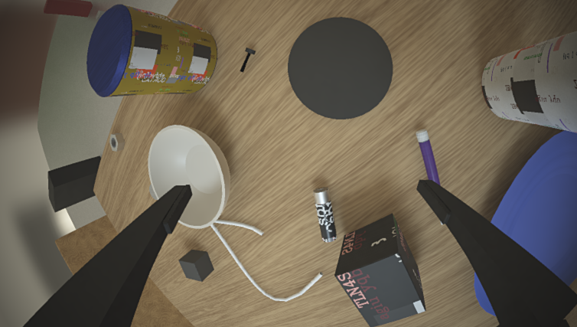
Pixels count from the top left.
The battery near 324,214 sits 8 inches from the camera.
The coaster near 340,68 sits 7 inches from the camera.
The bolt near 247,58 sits 8 inches from the camera.
